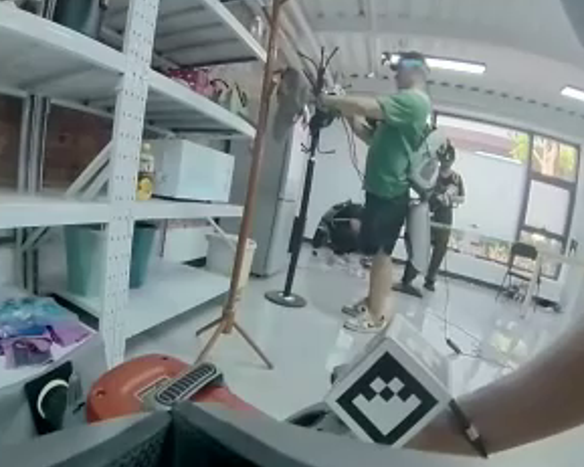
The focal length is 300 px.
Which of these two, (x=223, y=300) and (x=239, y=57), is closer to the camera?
(x=239, y=57)

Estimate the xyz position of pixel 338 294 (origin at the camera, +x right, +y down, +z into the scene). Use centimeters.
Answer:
(41.9, 52.6, 279.0)

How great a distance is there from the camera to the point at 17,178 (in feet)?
3.034

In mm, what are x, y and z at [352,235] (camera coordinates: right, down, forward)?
(816, 24, 4352)

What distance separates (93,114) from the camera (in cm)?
128.2

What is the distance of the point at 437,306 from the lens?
10.374 ft

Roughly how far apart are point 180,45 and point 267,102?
807mm

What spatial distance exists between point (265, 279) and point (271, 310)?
27.08 inches

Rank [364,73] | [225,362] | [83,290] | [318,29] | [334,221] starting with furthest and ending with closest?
1. [364,73]
2. [334,221]
3. [318,29]
4. [225,362]
5. [83,290]

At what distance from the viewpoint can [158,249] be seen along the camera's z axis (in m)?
1.898

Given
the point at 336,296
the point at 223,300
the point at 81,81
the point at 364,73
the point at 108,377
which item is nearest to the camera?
the point at 108,377

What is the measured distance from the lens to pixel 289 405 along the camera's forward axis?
1039mm

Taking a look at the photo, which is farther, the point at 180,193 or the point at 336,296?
the point at 336,296

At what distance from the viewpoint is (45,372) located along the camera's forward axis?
299 mm

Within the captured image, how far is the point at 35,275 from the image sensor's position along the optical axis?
0.989 m

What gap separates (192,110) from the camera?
1212 millimetres

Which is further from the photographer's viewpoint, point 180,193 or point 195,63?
point 195,63

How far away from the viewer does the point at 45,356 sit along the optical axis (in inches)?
22.75

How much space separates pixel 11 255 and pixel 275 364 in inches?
49.88

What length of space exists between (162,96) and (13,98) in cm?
65.8

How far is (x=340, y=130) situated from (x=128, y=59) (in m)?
5.142

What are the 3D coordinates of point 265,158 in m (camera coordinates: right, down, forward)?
(-0.195, -0.609, 2.517)

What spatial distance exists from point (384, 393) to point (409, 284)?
3668mm
